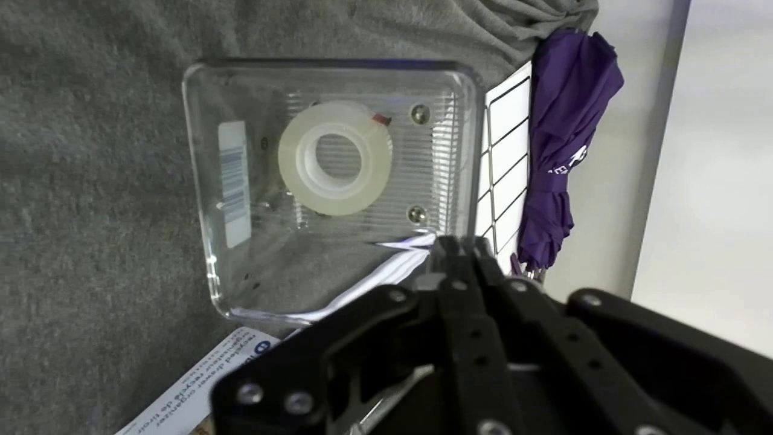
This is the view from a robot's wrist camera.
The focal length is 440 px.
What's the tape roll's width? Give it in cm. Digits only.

6.1

